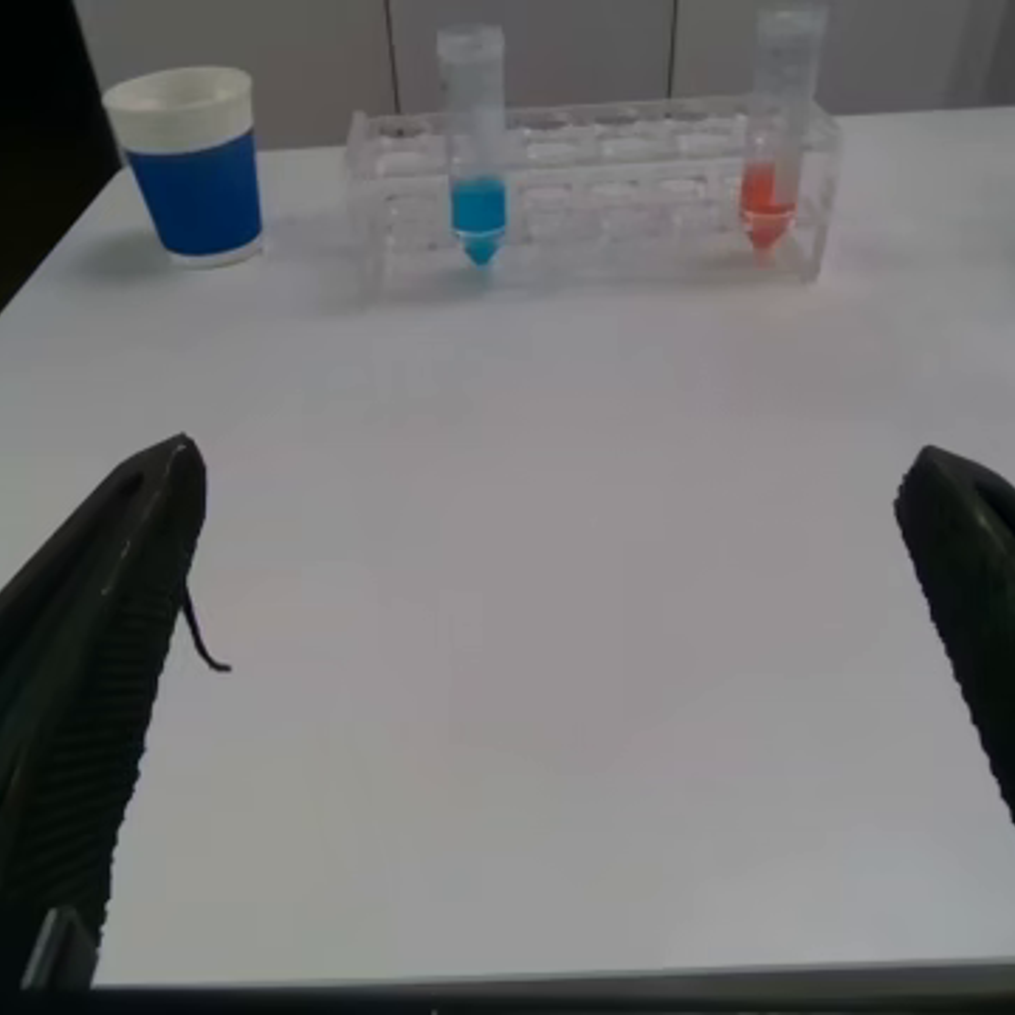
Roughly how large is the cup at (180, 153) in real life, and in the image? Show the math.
Actual span ~ 10.4 cm
Edges: (174, 72), (190, 265)
Span in pixels = sqrt((190 - 174)**2 + (265 - 72)**2) = 194 px
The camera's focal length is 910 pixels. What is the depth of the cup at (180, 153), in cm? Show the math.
Depth = focal length * actual span / span in pixels = 910 * 10.4 / 194 = 48.8 cm
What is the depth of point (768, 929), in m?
0.219
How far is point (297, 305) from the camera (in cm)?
47.9
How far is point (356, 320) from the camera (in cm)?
46.1
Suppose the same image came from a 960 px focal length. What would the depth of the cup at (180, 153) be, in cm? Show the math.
Depth = focal length * actual span / span in pixels = 960 * 10.4 / 194 = 51.5 cm
